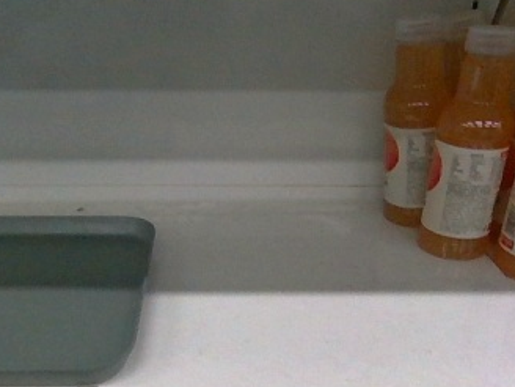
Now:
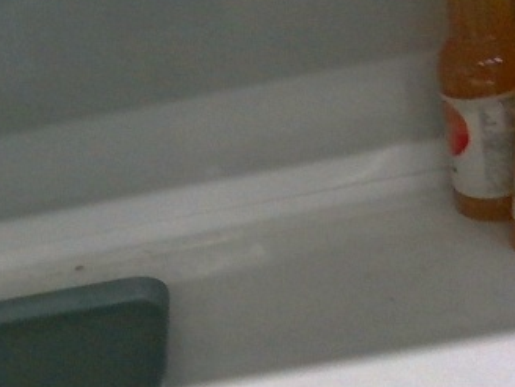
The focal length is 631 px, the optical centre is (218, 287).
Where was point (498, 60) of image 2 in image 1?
[426, 104]
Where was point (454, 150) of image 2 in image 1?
[387, 167]
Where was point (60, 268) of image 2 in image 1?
[64, 206]
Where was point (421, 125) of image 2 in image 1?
[367, 147]
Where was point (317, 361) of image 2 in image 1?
[260, 290]
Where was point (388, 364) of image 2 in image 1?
[311, 299]
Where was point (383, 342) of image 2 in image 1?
[310, 286]
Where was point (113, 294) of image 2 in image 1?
[108, 227]
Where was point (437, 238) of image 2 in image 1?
[364, 231]
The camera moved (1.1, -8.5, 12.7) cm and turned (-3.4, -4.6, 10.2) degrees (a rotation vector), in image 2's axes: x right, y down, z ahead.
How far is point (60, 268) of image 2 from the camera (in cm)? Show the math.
Same point in image 1: (64, 206)
Lens distortion: small
Without the rotation = (64, 206) rotated by (3.4, 4.6, -10.2) degrees = (100, 193)
Shift in y = 193 - 268 = -75 px
Pixels from centre = 193 - 287 = -94 px
Depth = (focal length · move down - pixels from centre · move ahead) / shift = (631 · (-8.5) - (-94) · 12.7) / (-75) = (-5363.5 - (-1193.8)) / (-75) = -4169.7 / (-75) = 55.6 cm
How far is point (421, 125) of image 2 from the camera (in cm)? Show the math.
Same point in image 1: (367, 147)
Lens distortion: small
Without the rotation = (367, 147) rotated by (3.4, 4.6, -10.2) degrees = (392, 74)
Shift in y = 74 - 125 = -51 px
Pixels from centre = 74 - 287 = -213 px
Depth = (focal length · move down - pixels from centre · move ahead) / shift = (631 · (-8.5) - (-213) · 12.7) / (-51) = (-5363.5 - (-2705.1)) / (-51) = -2658.4 / (-51) = 52.1 cm
